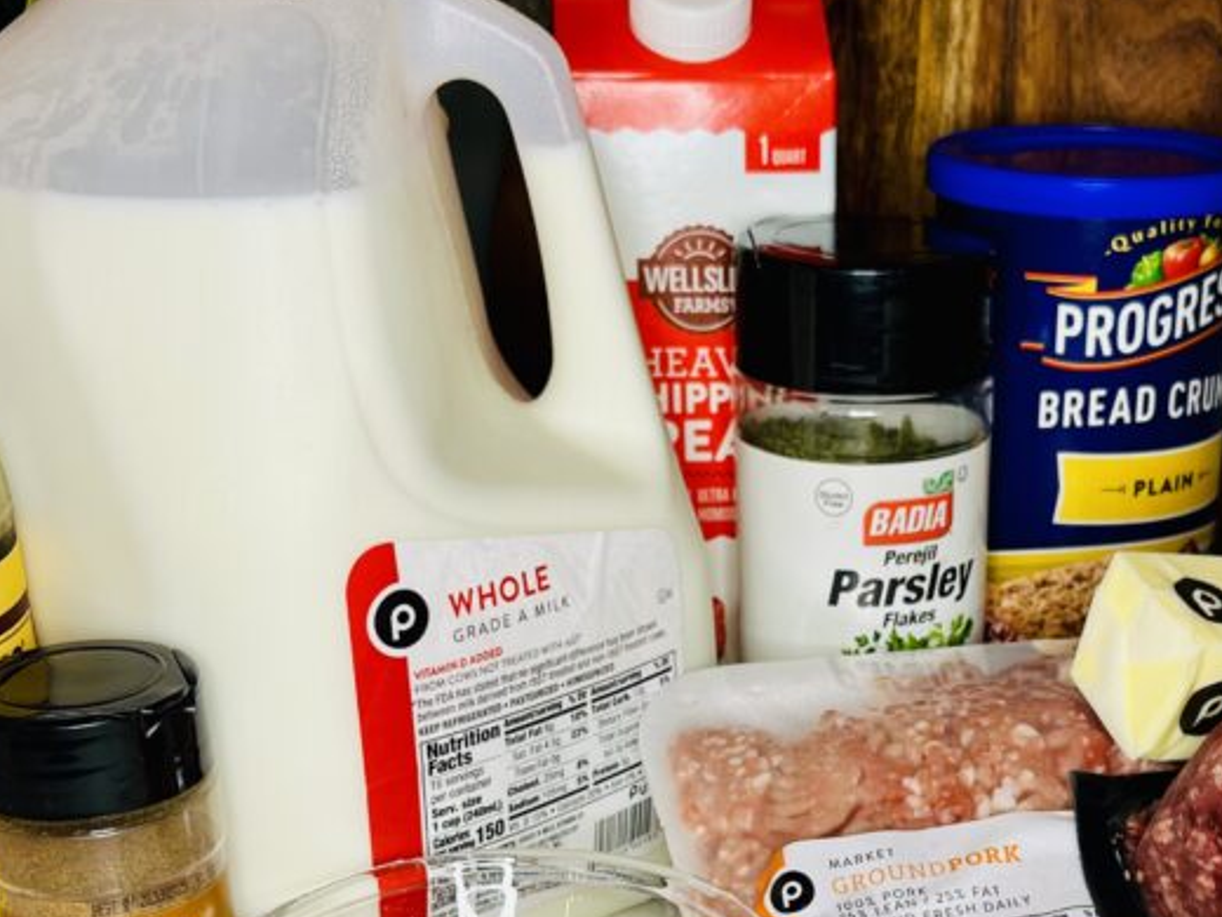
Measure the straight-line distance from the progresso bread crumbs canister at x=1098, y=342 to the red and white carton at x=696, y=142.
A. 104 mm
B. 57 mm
A.
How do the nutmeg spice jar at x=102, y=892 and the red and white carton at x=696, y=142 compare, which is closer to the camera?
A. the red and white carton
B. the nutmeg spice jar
B.
